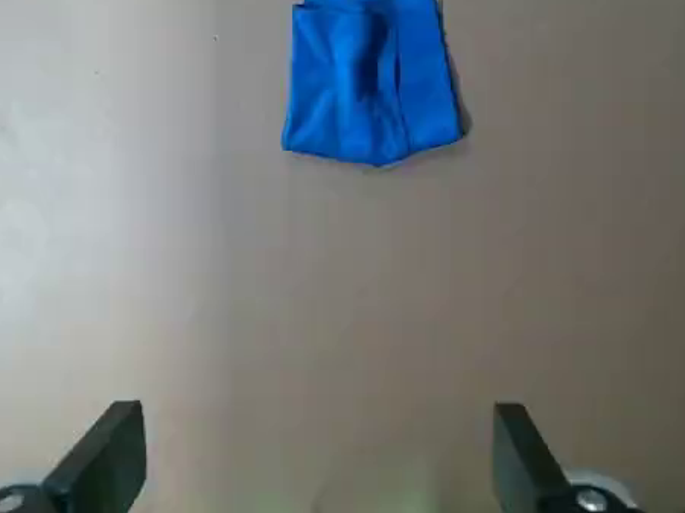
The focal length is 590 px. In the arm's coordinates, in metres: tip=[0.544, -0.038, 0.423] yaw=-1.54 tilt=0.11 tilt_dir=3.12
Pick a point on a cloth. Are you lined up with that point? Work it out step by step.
Cloth: pixel (372, 96)
Where the gripper would land: (349, 162)
Offset right in the picture ≈ 0.021 m
Offset up in the picture ≈ 0.060 m
Picture right, in the arm's axes = (cos(yaw), sin(yaw)) = (cos(-1.54), sin(-1.54)) = (0.031, -1.000)
Picture up, in the arm's axes = (-sin(yaw), cos(yaw)) = (1.000, 0.031)
Move = offset right × picture right + offset up × picture up = 0.021 × (0.031, -1.000) + 0.060 × (1.000, 0.031) = (0.061, -0.019) m
Goal = tip + move = (0.544, -0.038) + (0.061, -0.019) = (0.605, -0.057) m
Distance to move = √(0.061² + (-0.019)²) = 0.064 m
Lined up (within 0.02 m)? 0.064 ≥ 0.02, so no
